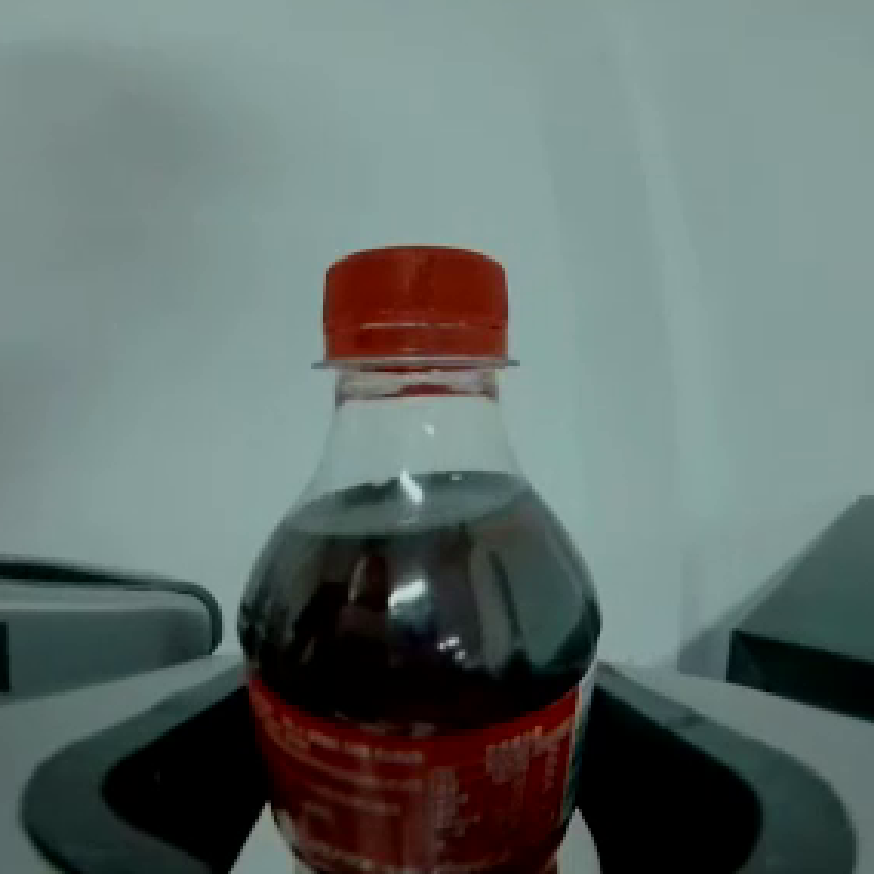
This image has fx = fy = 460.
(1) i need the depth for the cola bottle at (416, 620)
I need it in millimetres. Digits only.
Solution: 54
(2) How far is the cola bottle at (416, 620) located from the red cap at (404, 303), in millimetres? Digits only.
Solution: 41
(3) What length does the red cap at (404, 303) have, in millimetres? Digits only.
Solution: 27
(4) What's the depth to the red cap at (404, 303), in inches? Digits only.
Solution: 2.4
